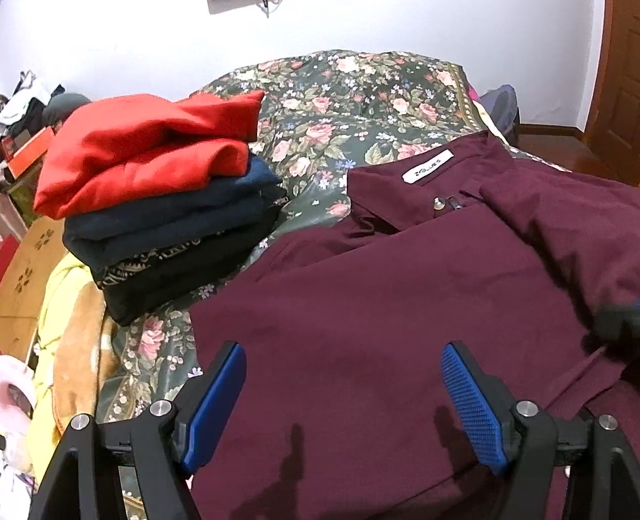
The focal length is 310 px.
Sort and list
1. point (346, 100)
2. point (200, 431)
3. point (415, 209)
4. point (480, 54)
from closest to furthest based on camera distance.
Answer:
point (200, 431) → point (415, 209) → point (346, 100) → point (480, 54)

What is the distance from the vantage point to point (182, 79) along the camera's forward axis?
120.3 centimetres

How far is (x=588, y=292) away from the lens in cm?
14.2

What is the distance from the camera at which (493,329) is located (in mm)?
172

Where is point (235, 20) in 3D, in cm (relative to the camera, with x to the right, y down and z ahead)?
(-40.1, -107.1, 104.6)

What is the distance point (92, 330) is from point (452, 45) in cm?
176.3

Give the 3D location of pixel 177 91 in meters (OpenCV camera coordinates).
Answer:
(-0.715, -0.824, 1.239)

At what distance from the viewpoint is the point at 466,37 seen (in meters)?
1.16

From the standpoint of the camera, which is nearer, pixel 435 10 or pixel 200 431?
pixel 200 431

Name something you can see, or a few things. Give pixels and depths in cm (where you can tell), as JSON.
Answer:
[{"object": "floral bedspread", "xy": [343, 93], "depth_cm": 63.2}, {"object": "large maroon shirt", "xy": [394, 304], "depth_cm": 21.7}, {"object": "white neck label", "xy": [428, 167], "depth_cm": 32.0}, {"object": "yellow cloth", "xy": [57, 294]}]

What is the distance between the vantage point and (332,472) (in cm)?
13.4

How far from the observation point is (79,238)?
0.788 ft

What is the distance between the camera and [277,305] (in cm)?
25.4

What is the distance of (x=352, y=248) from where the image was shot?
0.27 metres

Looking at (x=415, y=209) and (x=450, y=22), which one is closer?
(x=415, y=209)

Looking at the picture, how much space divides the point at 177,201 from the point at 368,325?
20.6 centimetres

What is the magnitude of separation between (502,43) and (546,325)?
1.79 meters

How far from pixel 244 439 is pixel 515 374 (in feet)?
0.56
